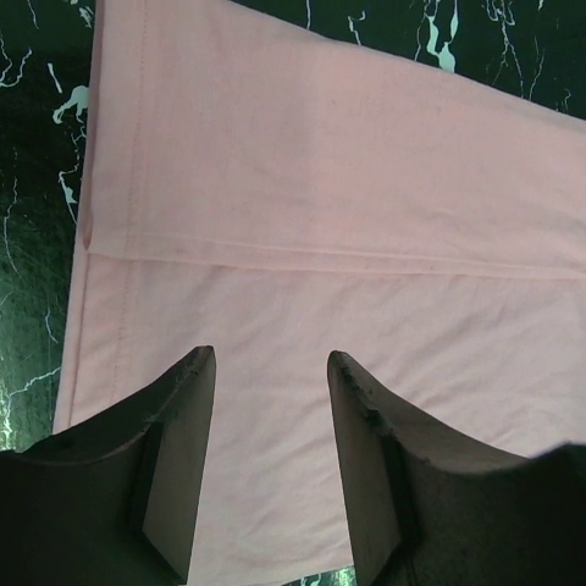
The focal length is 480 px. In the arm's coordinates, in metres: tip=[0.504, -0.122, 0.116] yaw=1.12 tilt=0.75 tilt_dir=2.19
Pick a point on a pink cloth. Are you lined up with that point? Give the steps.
Pink cloth: at (302, 195)
Going straight down, the gripper lands at: (191, 294)
Gap right in the picture ~ 0.058 m
Gap up in the picture ~ 0.049 m
Picture right, in the arm's axes = (cos(yaw), sin(yaw)) = (cos(1.12), sin(1.12)) = (0.436, 0.900)
Picture up, in the arm's axes = (-sin(yaw), cos(yaw)) = (-0.900, 0.436)
Move = gap right * picture right + gap up * picture up = 0.058 * (0.436, 0.900) + 0.049 * (-0.900, 0.436) = (-0.019, 0.074) m
New position = tip + move = (0.504, -0.122) + (-0.019, 0.074) = (0.485, -0.048) m
Distance to move = sqrt((-0.019)**2 + 0.074**2) = 0.076 m
Lined up (within 0.02 m)? 0.076 >= 0.02, so no
